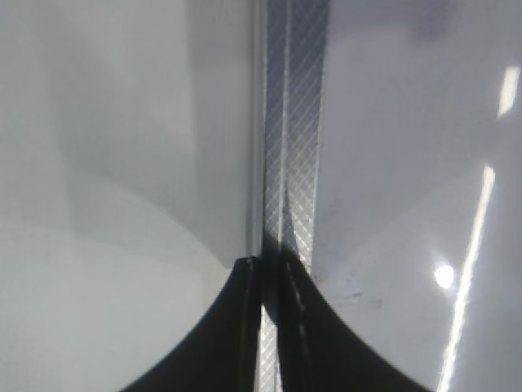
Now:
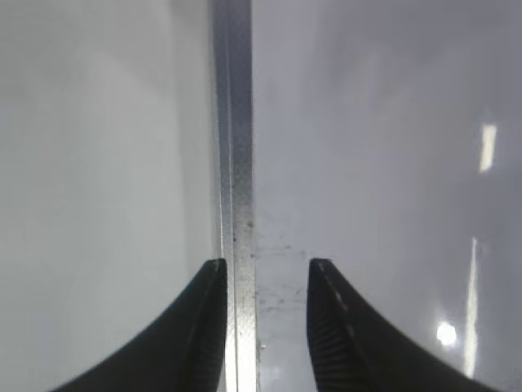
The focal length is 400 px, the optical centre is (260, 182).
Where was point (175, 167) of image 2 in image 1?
[189, 177]
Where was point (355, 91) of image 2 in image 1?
[499, 52]
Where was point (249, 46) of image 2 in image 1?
out of view
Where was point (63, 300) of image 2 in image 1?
[18, 369]
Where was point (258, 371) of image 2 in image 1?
out of view
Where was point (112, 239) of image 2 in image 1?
[88, 287]
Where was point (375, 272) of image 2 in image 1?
[473, 319]
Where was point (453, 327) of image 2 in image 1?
out of view
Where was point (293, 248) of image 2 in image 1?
[363, 292]
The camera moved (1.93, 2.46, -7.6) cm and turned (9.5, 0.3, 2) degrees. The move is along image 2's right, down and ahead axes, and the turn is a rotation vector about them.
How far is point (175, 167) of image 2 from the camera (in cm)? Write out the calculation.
Match in image 1: (189, 177)
Lens distortion: small
With the camera's turn undone = (189, 177) rotated by (-9.5, -0.3, -2) degrees = (187, 246)
Disparity in y = 246 - 167 = 79 px
Pixels from centre = 246 - 182 = 64 px
Depth = (focal length * move down - pixels from centre * move ahead) / disparity = (400 * 2.46 - 64 * (-7.6)) / 79 = (984 - (-486.4)) / 79 = 1470.4 / 79 = 18.6 cm
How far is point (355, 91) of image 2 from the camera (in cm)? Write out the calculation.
Match in image 1: (499, 52)
Lens distortion: small
With the camera's turn undone = (499, 52) rotated by (-9.5, -0.3, -2) degrees = (483, 115)
Disparity in x = 483 - 355 = 128 px
Pixels from centre = 483 - 260 = 223 px
Depth = (focal length * move right - pixels from centre * move ahead) / disparity = (400 * 1.93 - 223 * (-7.6)) / 128 = (772 - (-1694.8)) / 128 = 2466.8 / 128 = 19.3 cm
